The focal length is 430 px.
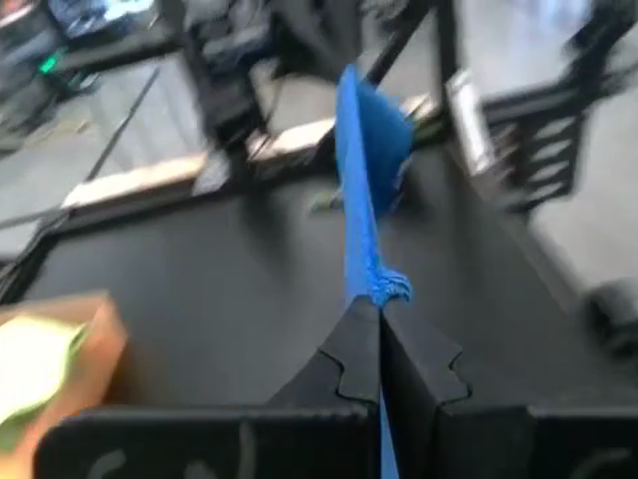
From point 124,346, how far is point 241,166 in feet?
1.120

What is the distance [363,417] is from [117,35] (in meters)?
1.450

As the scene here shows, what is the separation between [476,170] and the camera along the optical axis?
62.8cm

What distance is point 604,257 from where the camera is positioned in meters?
1.414

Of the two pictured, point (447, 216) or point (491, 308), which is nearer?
point (491, 308)

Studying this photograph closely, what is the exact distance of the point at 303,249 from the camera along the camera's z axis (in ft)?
1.930

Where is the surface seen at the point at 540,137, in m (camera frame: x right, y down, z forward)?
(0.374, -0.172, 0.709)

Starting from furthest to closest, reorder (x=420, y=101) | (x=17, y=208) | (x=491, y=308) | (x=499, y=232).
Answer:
(x=17, y=208)
(x=420, y=101)
(x=499, y=232)
(x=491, y=308)

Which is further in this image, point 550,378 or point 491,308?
point 491,308

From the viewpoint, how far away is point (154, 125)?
3.594 m

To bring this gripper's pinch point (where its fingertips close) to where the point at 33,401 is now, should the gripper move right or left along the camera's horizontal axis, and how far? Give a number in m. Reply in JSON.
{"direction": "left", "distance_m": 0.279}

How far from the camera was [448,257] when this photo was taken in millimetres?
511

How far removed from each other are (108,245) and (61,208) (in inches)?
7.34

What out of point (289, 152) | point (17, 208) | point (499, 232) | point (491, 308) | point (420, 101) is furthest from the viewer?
point (17, 208)

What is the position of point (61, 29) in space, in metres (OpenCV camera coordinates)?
(-0.698, -0.569, 1.195)

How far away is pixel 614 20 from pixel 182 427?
798 millimetres

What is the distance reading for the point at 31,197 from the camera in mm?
3093

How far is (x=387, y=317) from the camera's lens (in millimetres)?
90

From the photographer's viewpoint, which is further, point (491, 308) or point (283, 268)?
point (283, 268)

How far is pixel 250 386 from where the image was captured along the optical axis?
0.444 meters

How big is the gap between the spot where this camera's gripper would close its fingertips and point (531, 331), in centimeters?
36.4

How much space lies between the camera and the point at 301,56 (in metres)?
0.315

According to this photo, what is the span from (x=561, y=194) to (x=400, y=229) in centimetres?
40.7

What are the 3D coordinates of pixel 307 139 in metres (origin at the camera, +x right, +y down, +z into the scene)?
(-0.020, -0.185, 0.797)

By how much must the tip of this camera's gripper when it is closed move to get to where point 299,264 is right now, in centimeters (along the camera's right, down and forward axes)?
(-4.0, 1.2, 46.0)

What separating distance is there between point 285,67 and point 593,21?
1.873 feet

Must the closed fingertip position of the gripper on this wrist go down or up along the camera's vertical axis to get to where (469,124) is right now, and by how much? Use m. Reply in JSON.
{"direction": "up", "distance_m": 0.194}
